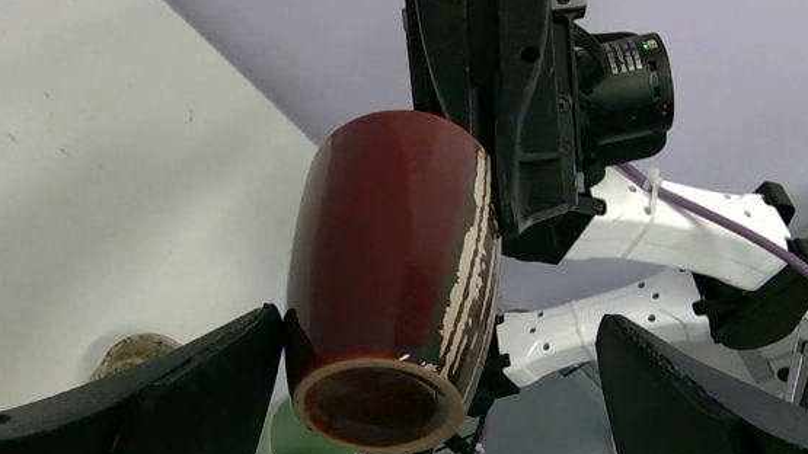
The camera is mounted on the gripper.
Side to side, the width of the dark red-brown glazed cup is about 2.1 inches.
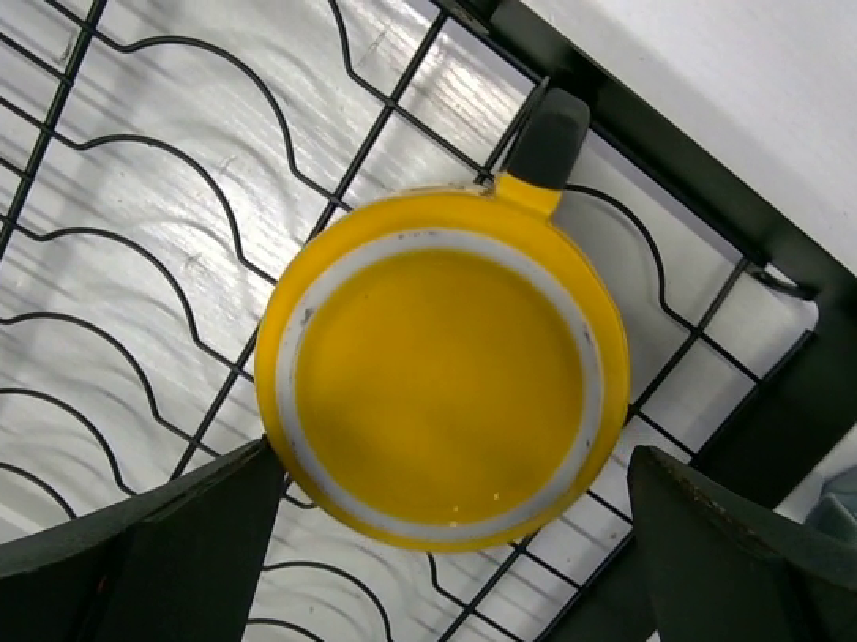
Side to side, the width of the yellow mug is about 3.2 inches.
